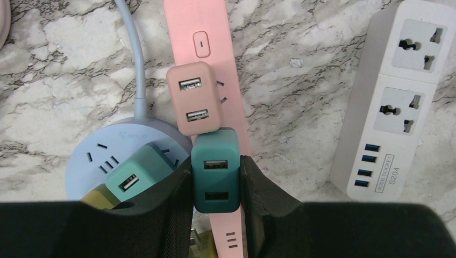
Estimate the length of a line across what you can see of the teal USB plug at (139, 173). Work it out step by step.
Real size: about 4.3 cm
Edges: (114, 194), (163, 154)
Size in pixels = sqrt((163 - 114)^2 + (194 - 154)^2) = 63 px
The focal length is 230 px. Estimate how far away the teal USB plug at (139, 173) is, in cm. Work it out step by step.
Distance from the camera = focal length * real size / size in pixels = 230 * 4.3 / 63 = 15.7 cm
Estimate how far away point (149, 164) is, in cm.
14.6
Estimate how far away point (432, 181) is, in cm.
22.8
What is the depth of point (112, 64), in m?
0.195
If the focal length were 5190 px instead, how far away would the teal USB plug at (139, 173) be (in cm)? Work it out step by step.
Distance from the camera = focal length * real size / size in pixels = 5190 * 4.3 / 63 = 354.2 cm
